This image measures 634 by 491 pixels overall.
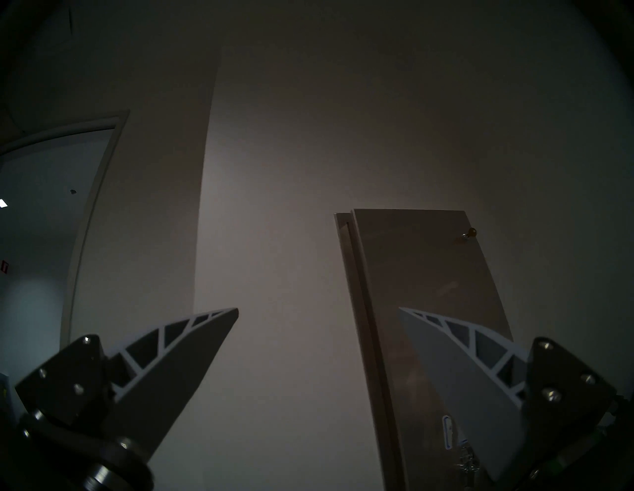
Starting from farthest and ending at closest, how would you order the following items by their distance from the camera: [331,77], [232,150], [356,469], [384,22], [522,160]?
1. [384,22]
2. [331,77]
3. [522,160]
4. [232,150]
5. [356,469]

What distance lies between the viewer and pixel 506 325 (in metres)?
0.45

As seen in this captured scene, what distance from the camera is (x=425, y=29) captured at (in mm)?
971

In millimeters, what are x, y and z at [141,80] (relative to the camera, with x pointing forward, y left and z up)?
(975, 861, 817)

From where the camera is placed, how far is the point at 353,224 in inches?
19.08

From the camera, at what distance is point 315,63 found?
835 millimetres

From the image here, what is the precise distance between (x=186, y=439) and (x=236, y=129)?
77.5 centimetres

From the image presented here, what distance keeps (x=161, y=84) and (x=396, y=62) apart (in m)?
1.11

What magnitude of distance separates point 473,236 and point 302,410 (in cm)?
50.2

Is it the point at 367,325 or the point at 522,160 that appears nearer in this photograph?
the point at 367,325

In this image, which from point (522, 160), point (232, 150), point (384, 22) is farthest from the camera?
point (384, 22)

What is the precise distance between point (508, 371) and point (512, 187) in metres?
0.91

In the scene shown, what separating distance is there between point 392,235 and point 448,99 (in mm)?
861

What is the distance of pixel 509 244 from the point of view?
0.64m

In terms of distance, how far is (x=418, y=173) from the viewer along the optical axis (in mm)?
674

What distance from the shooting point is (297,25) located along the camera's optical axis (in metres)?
0.98

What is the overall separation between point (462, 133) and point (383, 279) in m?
0.78

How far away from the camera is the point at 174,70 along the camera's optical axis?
100.7 cm

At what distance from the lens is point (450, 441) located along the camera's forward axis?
0.33m

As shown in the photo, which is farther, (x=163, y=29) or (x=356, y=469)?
(x=163, y=29)

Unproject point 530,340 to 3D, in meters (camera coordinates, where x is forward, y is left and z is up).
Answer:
(0.515, -0.541, -0.237)

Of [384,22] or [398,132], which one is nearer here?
[398,132]

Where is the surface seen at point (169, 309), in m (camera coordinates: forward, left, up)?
(0.599, 0.389, -0.166)
